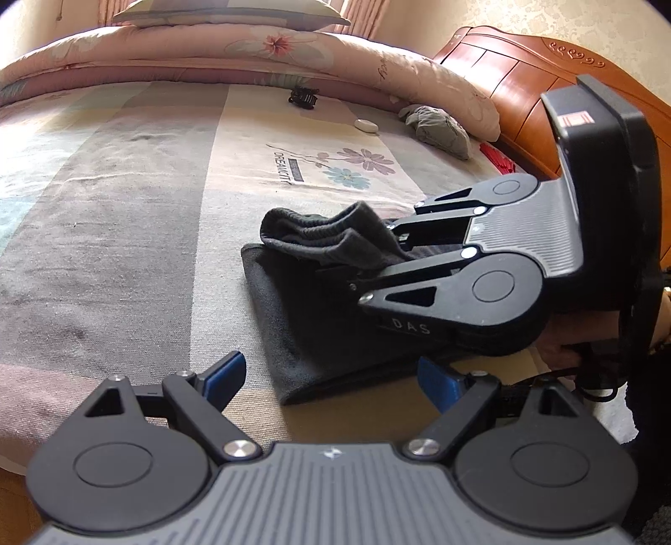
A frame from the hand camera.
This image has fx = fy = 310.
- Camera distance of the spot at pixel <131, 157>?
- 34.9 cm
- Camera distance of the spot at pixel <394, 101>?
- 87.8 cm
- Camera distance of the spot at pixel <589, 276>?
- 8.6 cm
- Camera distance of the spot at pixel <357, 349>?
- 21.4 cm
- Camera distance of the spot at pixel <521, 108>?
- 99.0 cm
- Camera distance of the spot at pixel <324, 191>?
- 40.7 cm
